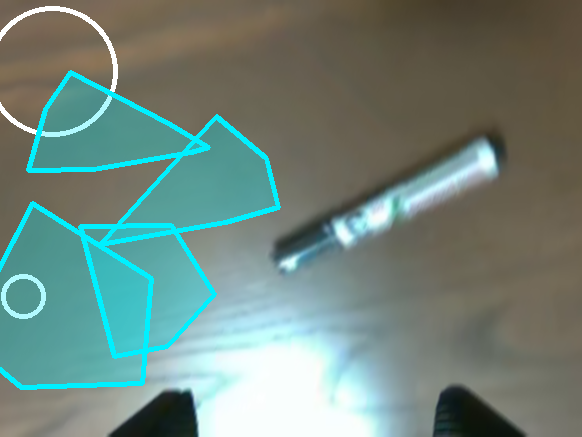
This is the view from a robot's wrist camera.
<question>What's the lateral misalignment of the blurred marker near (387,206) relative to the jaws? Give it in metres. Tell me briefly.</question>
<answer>Just about 0.04m to the right.</answer>
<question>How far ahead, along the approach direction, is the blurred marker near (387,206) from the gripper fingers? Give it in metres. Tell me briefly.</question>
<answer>I'd say 0.18m.</answer>
